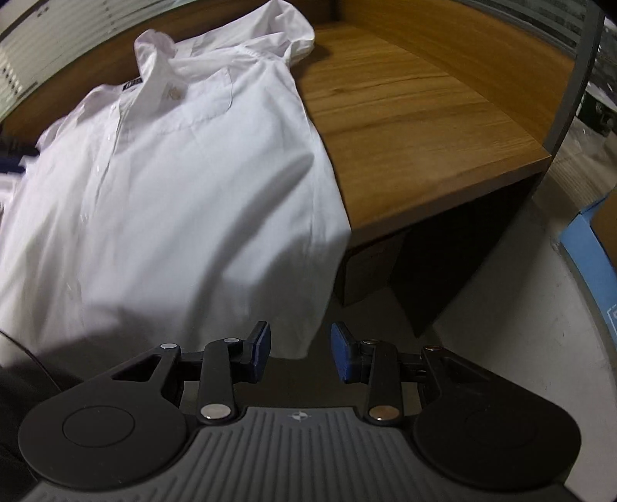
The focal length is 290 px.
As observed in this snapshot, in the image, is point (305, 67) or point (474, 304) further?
point (474, 304)

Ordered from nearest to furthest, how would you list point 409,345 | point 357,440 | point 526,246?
point 357,440 < point 526,246 < point 409,345

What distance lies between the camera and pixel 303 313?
232mm

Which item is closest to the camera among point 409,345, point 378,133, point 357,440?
point 357,440

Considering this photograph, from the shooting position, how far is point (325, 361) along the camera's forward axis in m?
0.864

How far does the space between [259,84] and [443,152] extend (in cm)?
22.4

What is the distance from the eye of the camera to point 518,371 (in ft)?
1.572

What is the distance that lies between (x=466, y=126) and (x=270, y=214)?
0.262m

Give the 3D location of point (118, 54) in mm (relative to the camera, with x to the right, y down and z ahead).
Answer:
(-389, -423, 356)

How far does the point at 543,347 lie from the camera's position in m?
0.396

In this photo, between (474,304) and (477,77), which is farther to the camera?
(474,304)

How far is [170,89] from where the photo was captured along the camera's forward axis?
0.317 metres

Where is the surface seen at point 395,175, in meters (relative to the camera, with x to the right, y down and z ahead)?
(0.075, -0.081, 0.244)

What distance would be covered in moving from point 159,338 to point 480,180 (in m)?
0.316

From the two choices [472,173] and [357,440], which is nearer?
[357,440]

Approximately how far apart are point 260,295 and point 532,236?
453 millimetres

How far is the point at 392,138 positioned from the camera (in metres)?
0.271

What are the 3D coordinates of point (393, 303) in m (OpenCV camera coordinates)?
(0.272, 0.128, 0.924)

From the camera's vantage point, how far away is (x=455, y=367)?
7.9 centimetres

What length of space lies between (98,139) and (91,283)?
0.759 ft

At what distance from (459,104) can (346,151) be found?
0.202 meters

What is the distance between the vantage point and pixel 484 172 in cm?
24.5

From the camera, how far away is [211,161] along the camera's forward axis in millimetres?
222
